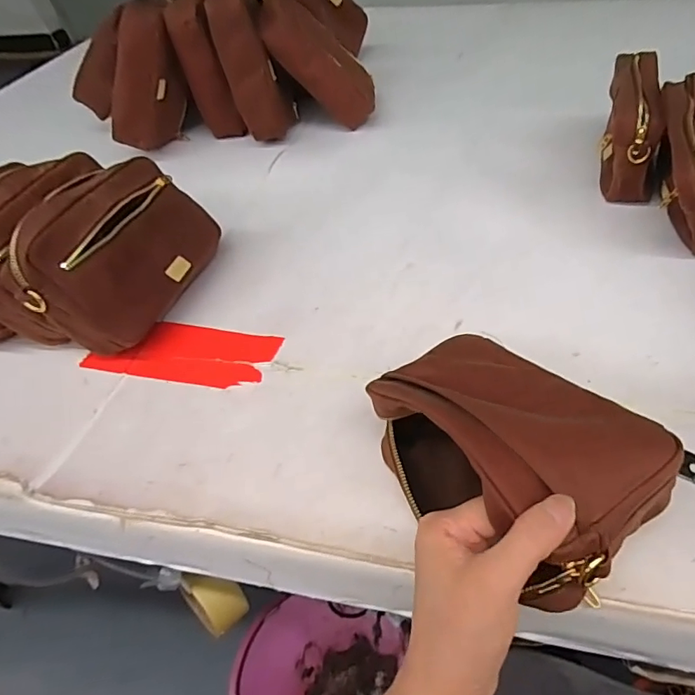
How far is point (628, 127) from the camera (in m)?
0.571
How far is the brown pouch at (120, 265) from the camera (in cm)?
48.6
